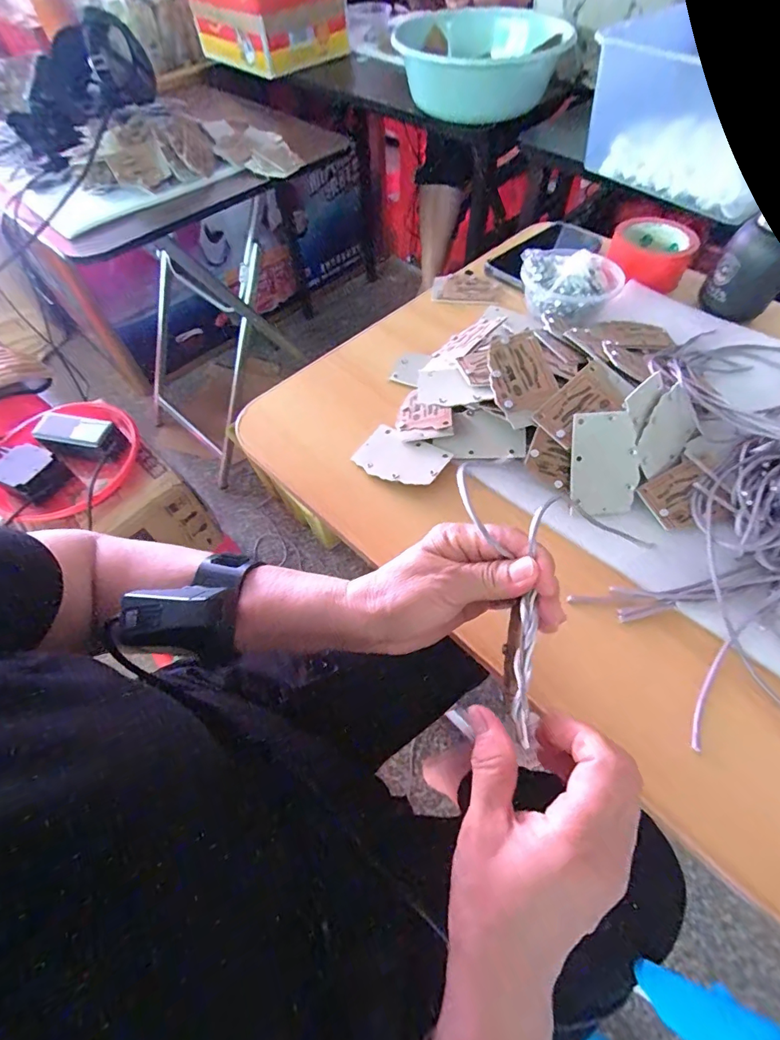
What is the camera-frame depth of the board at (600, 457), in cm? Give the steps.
Edges: (604, 412), (603, 517)
Real size across the line of sight: about 8.8 cm
Size in pixels = sqrt((604 - 603)^2 + (517 - 412)^2) = 105 px
Focal length: about 440 px
Depth = focal length * real size / size in pixels = 440 * 8.8 / 105 = 36.9 cm
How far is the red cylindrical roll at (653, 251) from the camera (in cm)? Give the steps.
Edges: (612, 234), (690, 266)
Real size across the line of sight: about 10.8 cm
Size in pixels = sqrt((690 - 612)^2 + (266 - 234)^2) = 84 px
Depth = focal length * real size / size in pixels = 440 * 10.8 / 84 = 56.6 cm
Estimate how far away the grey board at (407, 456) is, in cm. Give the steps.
Edges: (362, 444), (438, 476)
Real size across the line of sight: about 7.8 cm
Size in pixels = sqrt((438 - 362)^2 + (476 - 444)^2) = 82 px
Depth = focal length * real size / size in pixels = 440 * 7.8 / 82 = 41.9 cm
